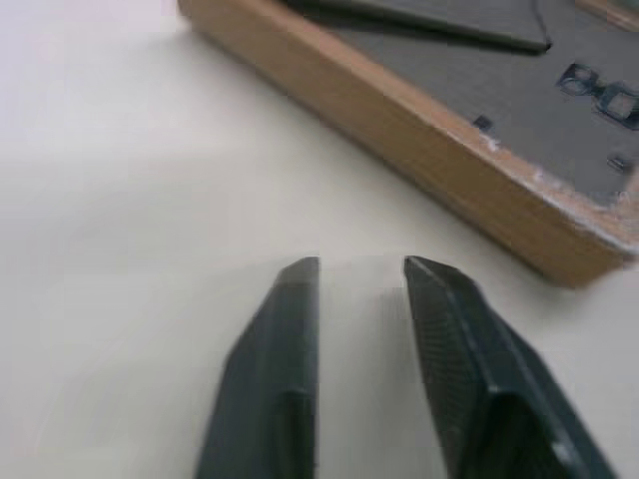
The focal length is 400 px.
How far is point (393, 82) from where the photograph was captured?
4.41 inches

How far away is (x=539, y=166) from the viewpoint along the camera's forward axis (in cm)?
11.7

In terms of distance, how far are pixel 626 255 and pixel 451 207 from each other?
0.04 meters

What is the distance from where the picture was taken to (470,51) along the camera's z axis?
14.1cm

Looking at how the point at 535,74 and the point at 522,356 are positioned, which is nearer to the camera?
the point at 522,356

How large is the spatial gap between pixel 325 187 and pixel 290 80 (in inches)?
1.61

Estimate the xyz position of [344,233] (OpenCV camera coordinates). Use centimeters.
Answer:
(0.8, -0.2, 11.8)

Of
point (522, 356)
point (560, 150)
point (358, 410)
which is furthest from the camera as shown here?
point (560, 150)

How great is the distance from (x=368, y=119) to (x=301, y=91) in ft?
0.10

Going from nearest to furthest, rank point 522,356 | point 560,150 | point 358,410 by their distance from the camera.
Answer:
1. point 522,356
2. point 358,410
3. point 560,150

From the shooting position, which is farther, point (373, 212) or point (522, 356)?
point (373, 212)

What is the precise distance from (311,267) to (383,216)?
41mm

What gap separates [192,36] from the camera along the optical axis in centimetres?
16.1

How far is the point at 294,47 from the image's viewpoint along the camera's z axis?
4.94 inches

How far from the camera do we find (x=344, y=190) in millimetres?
128

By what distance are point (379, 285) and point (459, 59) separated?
88 millimetres

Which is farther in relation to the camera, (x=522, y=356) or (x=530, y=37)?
(x=530, y=37)

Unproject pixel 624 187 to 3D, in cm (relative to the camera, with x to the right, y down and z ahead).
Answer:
(8.8, -1.6, 11.2)

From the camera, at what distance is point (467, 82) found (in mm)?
130

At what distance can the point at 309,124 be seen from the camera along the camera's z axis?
14.1 cm

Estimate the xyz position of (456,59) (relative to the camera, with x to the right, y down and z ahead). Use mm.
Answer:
(48, -64, 137)

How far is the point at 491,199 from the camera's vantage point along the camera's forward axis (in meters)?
0.10

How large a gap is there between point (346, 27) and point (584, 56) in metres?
0.10
